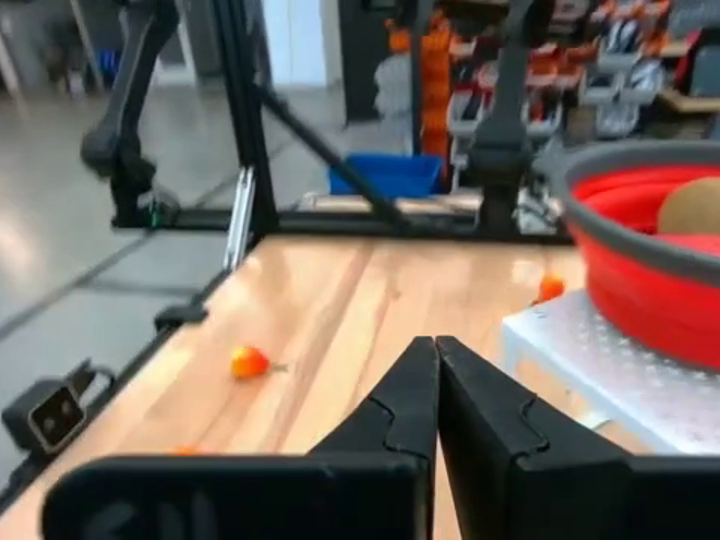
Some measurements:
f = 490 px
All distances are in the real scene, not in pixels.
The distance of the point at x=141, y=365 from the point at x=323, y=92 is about 5.21 meters.
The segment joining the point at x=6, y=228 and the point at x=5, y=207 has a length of 0.47 meters.
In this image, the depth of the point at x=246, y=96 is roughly 0.67 meters.
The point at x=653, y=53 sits 1.88 meters from the camera.
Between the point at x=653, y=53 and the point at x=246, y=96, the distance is 1.91 meters.
